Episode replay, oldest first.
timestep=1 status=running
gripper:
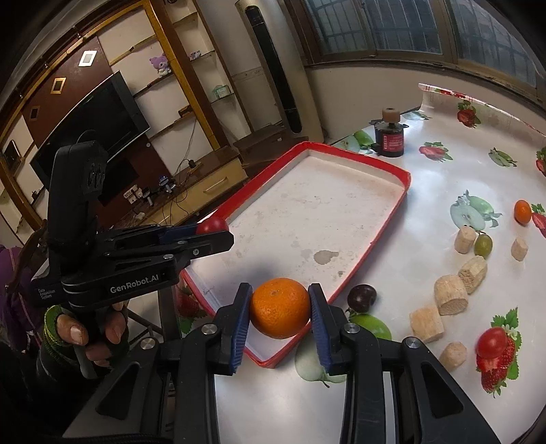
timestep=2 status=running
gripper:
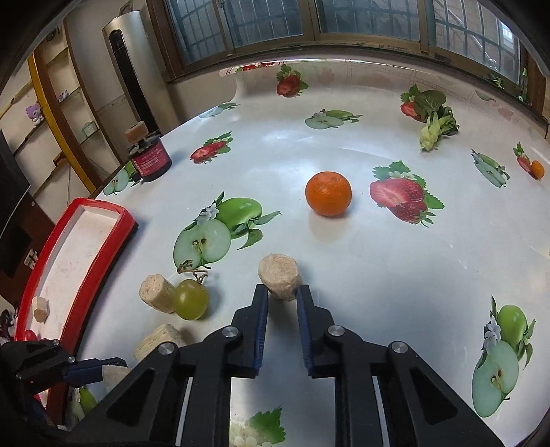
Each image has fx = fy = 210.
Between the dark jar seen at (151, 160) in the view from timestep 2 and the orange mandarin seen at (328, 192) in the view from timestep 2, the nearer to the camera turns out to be the orange mandarin.
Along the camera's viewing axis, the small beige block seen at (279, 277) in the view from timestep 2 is 0.12 meters out.
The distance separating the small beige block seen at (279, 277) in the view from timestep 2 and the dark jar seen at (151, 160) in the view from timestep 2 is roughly 0.27 meters.
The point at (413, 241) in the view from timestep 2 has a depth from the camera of 0.14 meters.
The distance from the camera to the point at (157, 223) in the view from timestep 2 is 0.21 meters.
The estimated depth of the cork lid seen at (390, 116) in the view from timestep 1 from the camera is 0.28 meters.
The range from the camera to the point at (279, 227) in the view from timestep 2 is 0.17 meters.
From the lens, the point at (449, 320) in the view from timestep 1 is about 0.14 meters away.
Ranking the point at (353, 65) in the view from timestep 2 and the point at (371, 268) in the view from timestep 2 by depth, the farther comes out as the point at (353, 65) in the view from timestep 2.
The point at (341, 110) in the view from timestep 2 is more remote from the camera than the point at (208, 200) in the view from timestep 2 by 0.10 meters.
